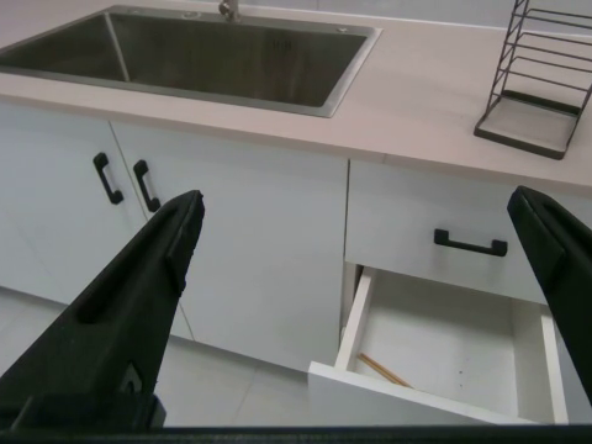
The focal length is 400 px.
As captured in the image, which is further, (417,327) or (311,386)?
(417,327)

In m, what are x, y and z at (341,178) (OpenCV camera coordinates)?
(0.064, -0.063, 0.577)

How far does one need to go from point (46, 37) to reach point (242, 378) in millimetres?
887

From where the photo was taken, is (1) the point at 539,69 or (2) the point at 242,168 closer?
(2) the point at 242,168

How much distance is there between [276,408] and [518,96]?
86.5 cm

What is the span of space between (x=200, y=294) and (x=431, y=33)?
29.71 inches

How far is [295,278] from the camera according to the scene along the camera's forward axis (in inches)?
29.70

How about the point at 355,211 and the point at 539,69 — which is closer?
the point at 355,211

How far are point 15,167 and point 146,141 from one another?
13.24 inches

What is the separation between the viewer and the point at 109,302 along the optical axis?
0.09m

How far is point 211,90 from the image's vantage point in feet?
3.42

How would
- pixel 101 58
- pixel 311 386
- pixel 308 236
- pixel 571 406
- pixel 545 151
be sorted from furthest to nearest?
pixel 101 58 → pixel 571 406 → pixel 308 236 → pixel 311 386 → pixel 545 151

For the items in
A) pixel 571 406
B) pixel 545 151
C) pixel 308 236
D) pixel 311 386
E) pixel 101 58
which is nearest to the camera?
pixel 545 151

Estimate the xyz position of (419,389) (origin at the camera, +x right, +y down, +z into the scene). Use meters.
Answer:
(0.219, 0.296, 0.698)

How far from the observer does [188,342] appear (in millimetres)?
1135

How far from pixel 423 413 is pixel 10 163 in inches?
33.06

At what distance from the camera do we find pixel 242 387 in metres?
1.04

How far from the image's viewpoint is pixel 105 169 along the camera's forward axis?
2.357 feet

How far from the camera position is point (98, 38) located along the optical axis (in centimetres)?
99.2

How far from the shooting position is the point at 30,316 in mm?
1225

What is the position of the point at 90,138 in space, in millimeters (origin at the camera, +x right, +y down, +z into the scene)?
(-332, -135, 687)

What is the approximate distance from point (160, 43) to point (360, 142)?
709mm

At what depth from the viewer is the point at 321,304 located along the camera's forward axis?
784 millimetres
